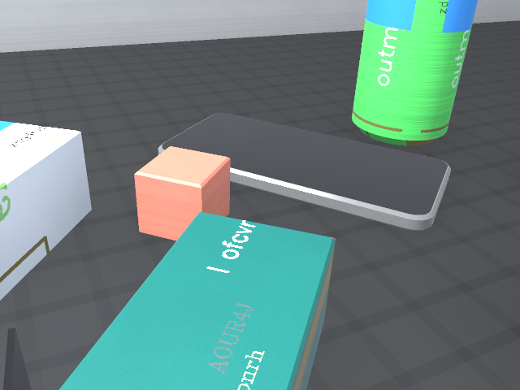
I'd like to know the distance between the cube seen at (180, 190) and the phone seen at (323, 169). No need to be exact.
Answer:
9cm
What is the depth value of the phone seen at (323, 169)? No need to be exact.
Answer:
26cm
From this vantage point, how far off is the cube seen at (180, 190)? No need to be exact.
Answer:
20cm
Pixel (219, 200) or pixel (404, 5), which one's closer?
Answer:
pixel (219, 200)
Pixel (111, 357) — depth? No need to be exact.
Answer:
11cm
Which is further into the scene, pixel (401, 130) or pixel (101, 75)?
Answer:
pixel (101, 75)
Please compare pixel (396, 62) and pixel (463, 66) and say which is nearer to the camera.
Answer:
pixel (396, 62)
